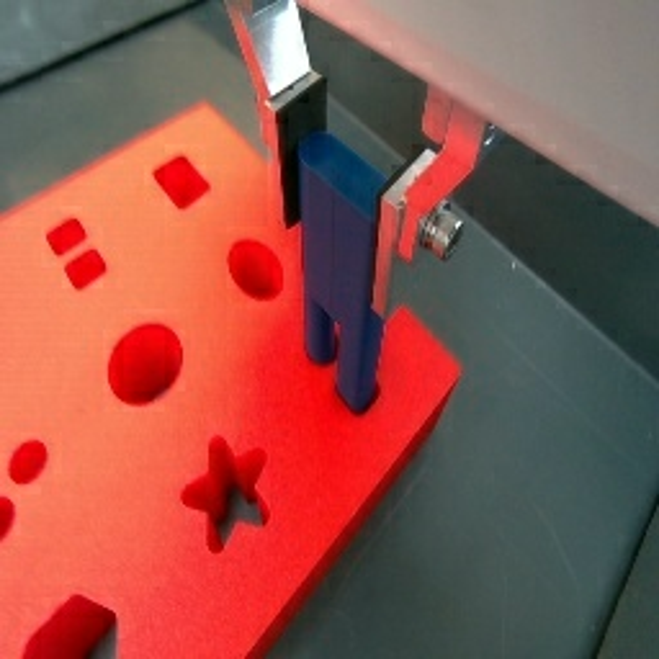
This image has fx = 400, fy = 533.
The range from the camera to the spot at (619, 305) is 26.9 cm.
From the lens, the spot at (297, 590) is about 16.0 cm away.
The actual distance between the spot at (155, 24) and the spot at (297, 590) is close to 46.0 cm.
The segment joining the spot at (565, 613) and the spot at (330, 459) has a length of 13.8 cm.
The spot at (565, 613) sits 20.3 cm from the camera.
